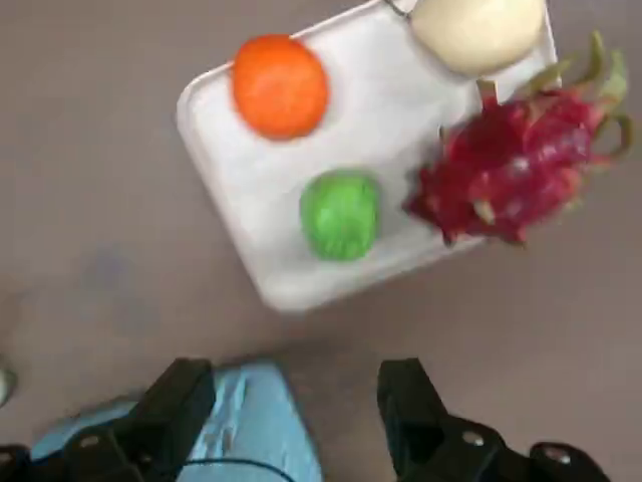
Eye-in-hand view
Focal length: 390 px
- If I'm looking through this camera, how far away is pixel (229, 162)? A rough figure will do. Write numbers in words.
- Thirty-four centimetres
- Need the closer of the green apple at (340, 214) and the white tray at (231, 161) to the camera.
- The green apple
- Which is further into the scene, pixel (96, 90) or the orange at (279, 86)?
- Pixel (96, 90)
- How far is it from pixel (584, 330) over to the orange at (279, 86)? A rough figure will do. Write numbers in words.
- Thirty-nine centimetres
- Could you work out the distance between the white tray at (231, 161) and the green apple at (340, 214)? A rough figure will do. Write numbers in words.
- Twelve centimetres
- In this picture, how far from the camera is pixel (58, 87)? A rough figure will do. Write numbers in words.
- Thirty-two centimetres
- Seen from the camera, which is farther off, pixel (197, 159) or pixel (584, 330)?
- Pixel (584, 330)
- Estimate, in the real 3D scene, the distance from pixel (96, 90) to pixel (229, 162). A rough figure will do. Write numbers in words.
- Twelve centimetres
